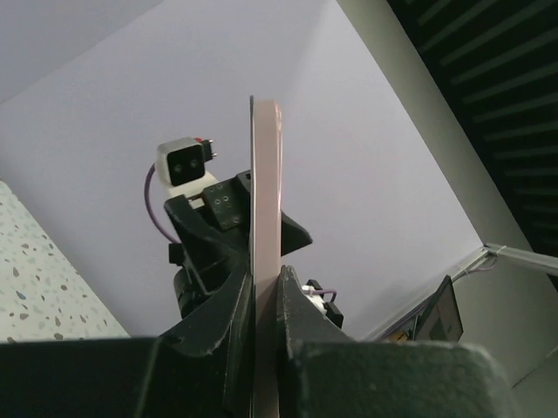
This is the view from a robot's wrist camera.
the point at (158,57) depth value (centimetres) = 83.0
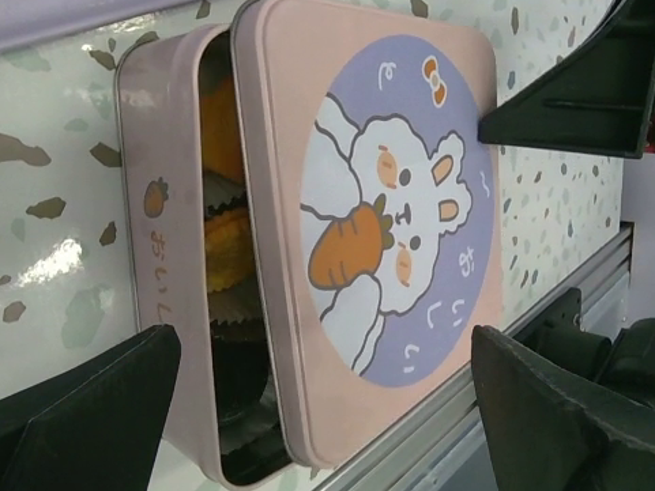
the point at (210,473) depth value (centimetres) = 20.8
